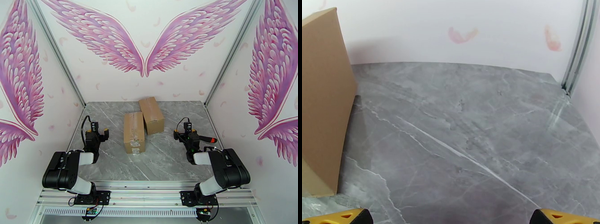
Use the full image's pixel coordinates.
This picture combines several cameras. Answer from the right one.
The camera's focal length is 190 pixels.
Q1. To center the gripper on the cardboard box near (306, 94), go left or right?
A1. Left.

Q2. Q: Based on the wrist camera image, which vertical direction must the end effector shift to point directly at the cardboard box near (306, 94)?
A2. Up.

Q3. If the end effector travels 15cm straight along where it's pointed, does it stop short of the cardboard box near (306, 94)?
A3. No.

